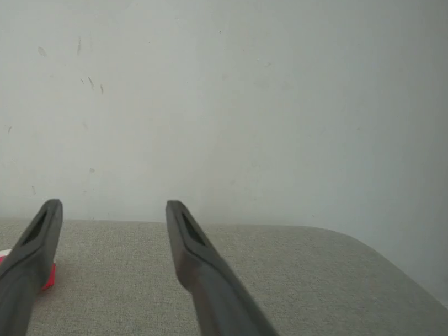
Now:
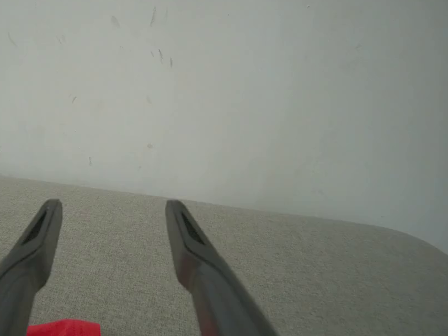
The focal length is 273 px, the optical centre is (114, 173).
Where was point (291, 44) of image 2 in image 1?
[209, 67]
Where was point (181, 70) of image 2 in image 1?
[112, 95]
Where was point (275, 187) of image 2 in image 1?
[213, 199]
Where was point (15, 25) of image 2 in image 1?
out of view
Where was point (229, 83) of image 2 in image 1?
[158, 106]
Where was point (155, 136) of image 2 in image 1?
[96, 160]
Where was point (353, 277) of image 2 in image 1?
[281, 283]
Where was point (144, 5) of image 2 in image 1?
[70, 35]
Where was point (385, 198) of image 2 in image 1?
[311, 200]
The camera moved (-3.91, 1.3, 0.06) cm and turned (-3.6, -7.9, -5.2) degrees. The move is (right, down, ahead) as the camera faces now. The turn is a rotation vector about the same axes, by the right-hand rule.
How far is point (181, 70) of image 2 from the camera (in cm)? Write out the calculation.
Same point in image 1: (112, 95)
Lens distortion: small
Without the rotation = (112, 95) rotated by (3.6, 7.9, 5.2) degrees = (158, 77)
Shift in x = 158 - 181 = -23 px
Pixels from centre = 158 - 114 = 44 px
Depth = (focal length × move right - pixels from centre × move ahead) / shift = (273 × (-3.91) - 44 × 0.06) / (-23) = (-1067.43 - 2.64) / (-23) = -1070.07 / (-23) = 46.5 cm
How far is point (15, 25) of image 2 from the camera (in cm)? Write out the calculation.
Same point in image 1: out of view, so can't triangulate
Depth ≈ 49.7 cm
